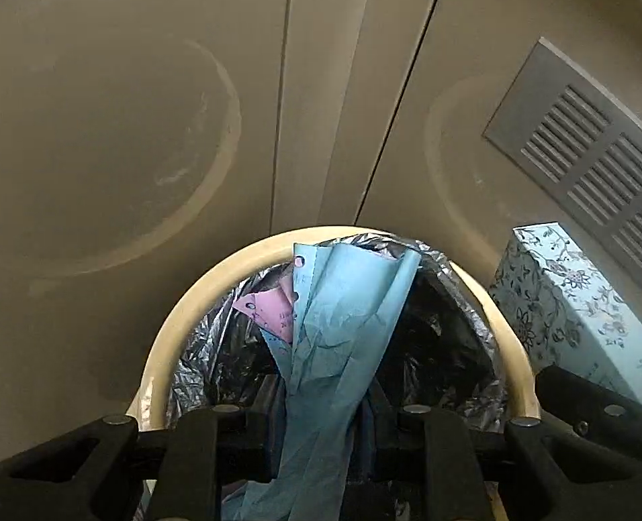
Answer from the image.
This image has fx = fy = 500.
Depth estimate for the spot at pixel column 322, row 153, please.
about 43.6 cm
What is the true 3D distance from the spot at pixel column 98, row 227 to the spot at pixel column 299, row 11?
about 16.9 cm
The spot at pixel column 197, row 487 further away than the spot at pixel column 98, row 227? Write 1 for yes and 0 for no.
0
